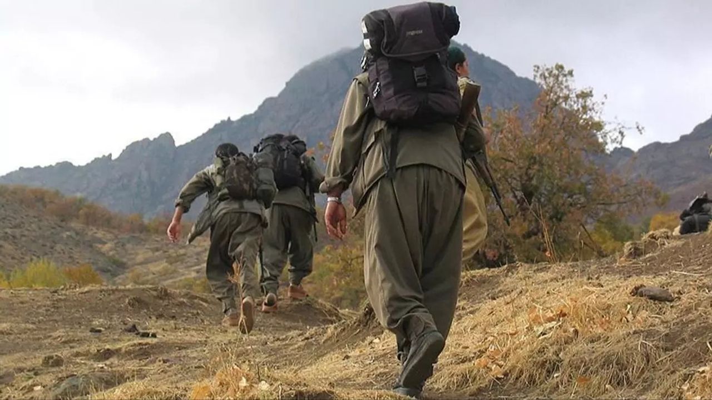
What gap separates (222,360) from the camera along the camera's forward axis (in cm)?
374

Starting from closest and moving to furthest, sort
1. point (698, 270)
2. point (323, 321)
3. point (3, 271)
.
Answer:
point (698, 270) → point (323, 321) → point (3, 271)

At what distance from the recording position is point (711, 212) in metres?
11.2

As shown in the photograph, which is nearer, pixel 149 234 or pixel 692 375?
pixel 692 375

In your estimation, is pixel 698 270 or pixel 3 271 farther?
pixel 3 271

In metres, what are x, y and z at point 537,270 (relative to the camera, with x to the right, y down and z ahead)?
(1.91, 0.75, 8.24)

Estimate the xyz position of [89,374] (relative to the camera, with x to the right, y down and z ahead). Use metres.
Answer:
(-1.61, 1.06, 4.73)

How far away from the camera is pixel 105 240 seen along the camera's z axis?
53.8m

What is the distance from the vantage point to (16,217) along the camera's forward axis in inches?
1911

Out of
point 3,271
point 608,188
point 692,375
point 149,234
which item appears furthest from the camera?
point 149,234

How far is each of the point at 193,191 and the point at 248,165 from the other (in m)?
0.68

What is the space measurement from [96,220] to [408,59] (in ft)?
192

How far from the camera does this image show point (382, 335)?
20.2ft

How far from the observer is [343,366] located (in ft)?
16.6

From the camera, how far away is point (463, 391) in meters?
3.88

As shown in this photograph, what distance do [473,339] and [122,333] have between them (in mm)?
4712

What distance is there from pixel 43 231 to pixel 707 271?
48218mm

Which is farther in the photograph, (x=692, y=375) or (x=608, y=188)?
(x=608, y=188)

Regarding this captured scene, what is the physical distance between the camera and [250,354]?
19.0 feet

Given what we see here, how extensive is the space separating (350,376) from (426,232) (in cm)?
117

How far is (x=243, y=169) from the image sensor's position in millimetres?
8445

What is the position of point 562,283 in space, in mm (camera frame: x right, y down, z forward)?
(1689, 684, 6406)

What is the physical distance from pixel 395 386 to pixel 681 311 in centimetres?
176
